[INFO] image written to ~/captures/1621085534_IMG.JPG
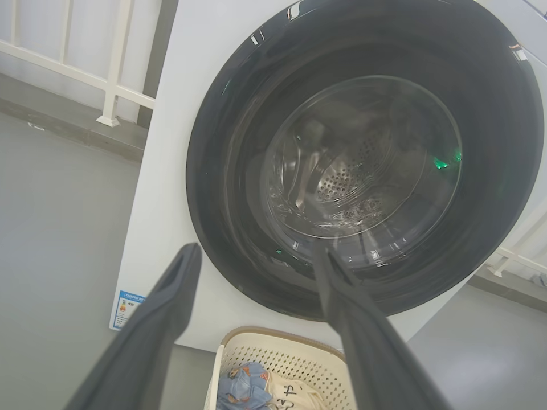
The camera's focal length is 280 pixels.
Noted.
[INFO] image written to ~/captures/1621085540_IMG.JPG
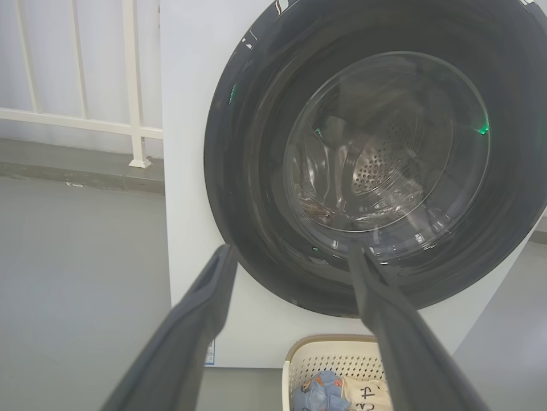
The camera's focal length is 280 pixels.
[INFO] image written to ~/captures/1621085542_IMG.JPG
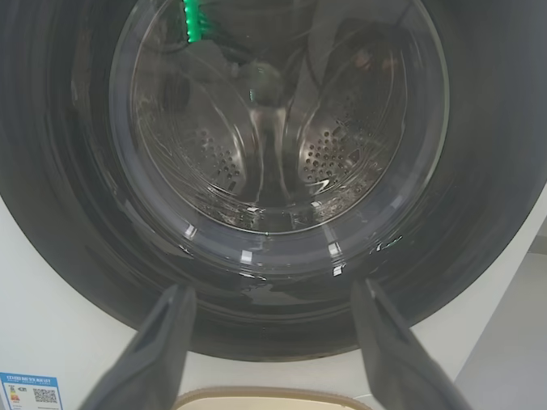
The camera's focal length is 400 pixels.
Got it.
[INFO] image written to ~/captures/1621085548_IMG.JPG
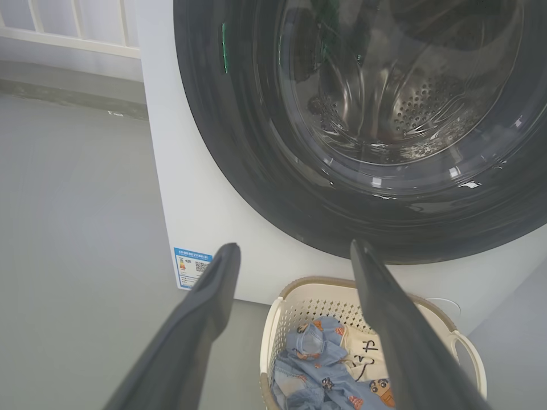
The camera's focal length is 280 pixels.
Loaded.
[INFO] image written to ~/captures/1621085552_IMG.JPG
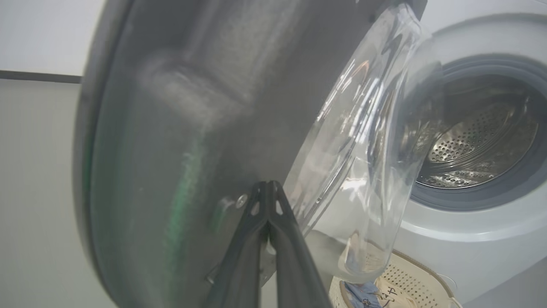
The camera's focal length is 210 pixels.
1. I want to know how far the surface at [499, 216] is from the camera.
0.451 meters
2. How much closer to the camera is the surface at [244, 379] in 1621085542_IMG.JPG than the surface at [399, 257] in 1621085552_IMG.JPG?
0.101 meters
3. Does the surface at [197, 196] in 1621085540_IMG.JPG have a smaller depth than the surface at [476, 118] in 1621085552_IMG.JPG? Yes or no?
Yes
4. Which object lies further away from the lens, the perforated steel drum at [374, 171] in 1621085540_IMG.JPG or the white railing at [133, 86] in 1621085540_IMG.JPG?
The white railing
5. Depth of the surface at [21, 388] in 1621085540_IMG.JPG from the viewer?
0.495 meters
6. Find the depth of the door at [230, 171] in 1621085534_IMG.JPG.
0.367 meters
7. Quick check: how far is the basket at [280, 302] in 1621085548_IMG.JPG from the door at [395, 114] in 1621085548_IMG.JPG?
0.304 meters
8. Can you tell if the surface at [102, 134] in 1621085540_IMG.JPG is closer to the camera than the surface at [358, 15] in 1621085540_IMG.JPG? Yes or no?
No
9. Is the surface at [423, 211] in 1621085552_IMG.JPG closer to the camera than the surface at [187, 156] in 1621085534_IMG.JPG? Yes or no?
No
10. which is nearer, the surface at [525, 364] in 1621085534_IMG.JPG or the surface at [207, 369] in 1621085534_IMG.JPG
The surface at [207, 369] in 1621085534_IMG.JPG
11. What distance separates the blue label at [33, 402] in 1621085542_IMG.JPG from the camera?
0.475 meters
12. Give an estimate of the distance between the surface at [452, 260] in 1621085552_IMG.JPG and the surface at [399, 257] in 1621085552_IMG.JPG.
0.124 meters
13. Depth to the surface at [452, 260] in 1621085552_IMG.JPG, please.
0.528 meters
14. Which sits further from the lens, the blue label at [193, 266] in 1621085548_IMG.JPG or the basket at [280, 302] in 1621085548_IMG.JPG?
The blue label
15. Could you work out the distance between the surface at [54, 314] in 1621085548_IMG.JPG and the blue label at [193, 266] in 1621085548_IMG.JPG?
0.254 meters
